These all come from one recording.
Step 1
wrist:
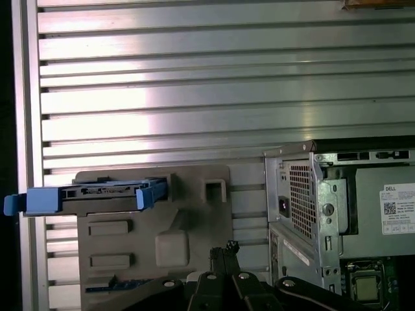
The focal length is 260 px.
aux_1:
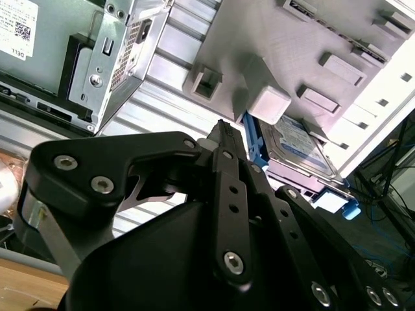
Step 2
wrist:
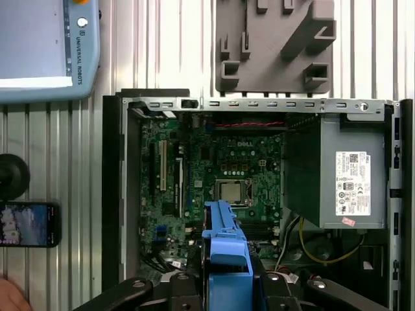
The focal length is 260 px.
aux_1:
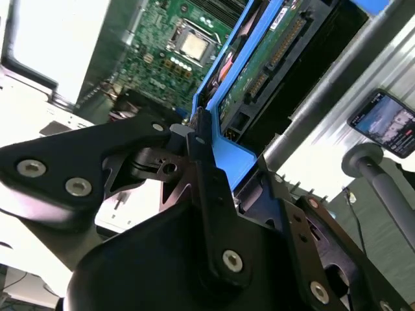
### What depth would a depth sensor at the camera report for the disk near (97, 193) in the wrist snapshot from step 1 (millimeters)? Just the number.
216

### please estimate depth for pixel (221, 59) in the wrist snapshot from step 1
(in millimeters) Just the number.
379

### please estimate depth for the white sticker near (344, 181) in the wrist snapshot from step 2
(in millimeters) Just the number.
308

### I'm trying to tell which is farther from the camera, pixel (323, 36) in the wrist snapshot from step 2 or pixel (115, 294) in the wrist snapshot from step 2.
pixel (323, 36) in the wrist snapshot from step 2

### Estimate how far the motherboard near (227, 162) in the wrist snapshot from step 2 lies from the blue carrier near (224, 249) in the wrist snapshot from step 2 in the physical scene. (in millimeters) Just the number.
329

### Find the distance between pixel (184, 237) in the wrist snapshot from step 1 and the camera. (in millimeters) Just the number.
228

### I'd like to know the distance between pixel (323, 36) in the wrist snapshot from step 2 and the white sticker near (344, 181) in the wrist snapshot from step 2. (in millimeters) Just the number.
286

